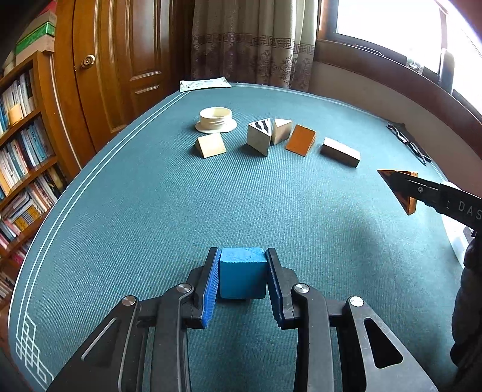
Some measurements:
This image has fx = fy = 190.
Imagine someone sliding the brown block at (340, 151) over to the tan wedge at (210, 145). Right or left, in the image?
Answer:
left
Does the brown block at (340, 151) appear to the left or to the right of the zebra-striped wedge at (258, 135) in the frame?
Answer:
right
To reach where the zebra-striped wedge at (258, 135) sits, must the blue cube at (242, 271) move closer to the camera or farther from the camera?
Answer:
farther
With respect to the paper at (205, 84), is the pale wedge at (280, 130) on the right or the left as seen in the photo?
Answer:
right
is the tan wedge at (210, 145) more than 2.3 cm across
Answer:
Yes.
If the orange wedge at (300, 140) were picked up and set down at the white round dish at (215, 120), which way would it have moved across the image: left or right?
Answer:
left
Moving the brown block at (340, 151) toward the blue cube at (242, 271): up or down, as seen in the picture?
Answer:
down
